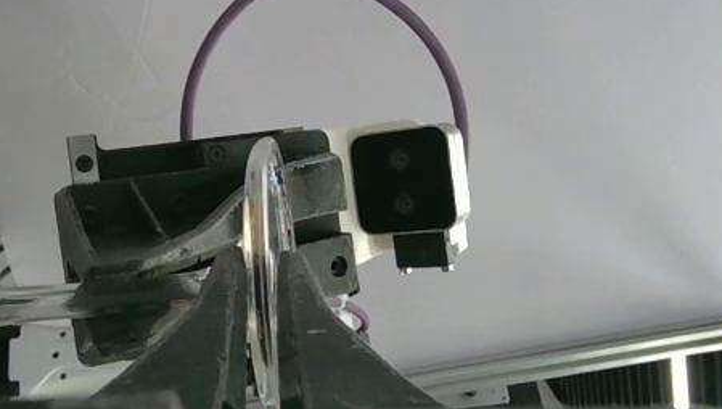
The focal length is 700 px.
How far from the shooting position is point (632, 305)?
92.9cm

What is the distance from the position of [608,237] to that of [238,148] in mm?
743

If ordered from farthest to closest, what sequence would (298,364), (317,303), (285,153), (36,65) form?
(36,65), (285,153), (317,303), (298,364)

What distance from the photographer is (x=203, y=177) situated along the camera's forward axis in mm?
233

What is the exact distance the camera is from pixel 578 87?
847 millimetres

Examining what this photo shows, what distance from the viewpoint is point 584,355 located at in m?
0.92

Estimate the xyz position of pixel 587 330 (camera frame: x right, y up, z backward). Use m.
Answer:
(0.286, -0.160, -0.935)

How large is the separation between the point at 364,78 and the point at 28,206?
1.467 ft

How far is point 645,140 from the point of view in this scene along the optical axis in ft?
2.86

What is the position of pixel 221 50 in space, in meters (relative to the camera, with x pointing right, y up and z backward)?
(-0.166, 0.181, -0.799)

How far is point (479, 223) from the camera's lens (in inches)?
34.80

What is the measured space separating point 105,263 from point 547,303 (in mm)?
816

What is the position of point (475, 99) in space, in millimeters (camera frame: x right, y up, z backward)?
(133, 126, -840)

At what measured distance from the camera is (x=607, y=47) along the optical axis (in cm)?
83.6

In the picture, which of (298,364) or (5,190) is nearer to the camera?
(298,364)

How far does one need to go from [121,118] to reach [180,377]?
0.79 meters

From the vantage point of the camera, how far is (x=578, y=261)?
0.91 m

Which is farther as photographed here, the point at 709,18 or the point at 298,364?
the point at 709,18

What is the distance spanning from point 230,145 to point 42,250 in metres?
0.70

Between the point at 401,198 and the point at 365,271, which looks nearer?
the point at 401,198

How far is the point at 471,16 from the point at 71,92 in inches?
18.98

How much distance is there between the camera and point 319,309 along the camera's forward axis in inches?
4.11

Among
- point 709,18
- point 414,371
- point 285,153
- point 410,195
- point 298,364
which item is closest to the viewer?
point 298,364
